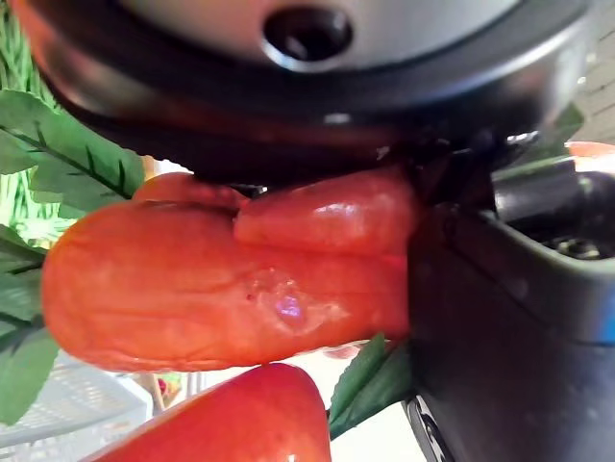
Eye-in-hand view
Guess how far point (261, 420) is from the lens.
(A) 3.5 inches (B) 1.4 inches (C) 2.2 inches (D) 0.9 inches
(C)
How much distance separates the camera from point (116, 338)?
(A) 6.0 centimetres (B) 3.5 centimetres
(A)
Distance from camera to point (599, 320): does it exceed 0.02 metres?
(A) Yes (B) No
(A)
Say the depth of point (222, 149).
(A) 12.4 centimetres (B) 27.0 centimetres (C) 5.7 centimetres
(C)
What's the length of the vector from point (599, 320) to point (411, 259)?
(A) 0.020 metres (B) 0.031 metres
(B)
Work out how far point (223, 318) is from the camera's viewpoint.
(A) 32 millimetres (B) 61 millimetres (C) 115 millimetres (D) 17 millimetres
(B)
